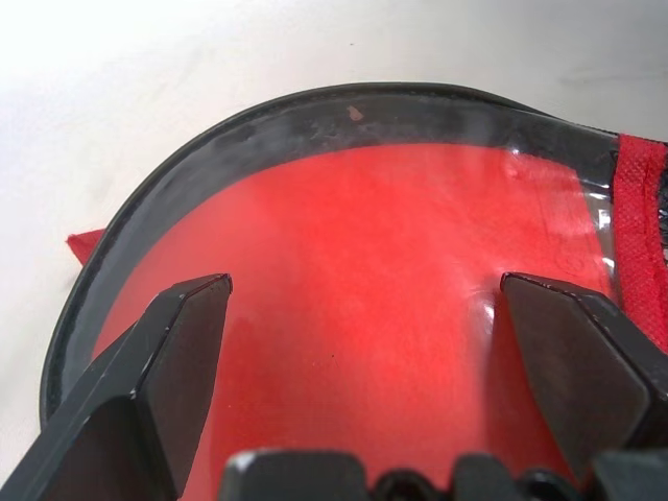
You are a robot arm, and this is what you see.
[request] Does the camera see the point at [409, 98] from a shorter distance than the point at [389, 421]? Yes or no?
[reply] No.
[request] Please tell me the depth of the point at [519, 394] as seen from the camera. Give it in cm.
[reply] 9.2 cm.
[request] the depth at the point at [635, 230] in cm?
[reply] 10.6 cm.
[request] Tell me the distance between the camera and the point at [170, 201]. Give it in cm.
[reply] 13.0 cm.
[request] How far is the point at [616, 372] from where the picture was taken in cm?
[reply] 6.4 cm.
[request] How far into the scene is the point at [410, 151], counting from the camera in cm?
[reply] 13.4 cm.
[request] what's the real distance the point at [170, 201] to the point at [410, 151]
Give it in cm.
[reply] 7.9 cm.
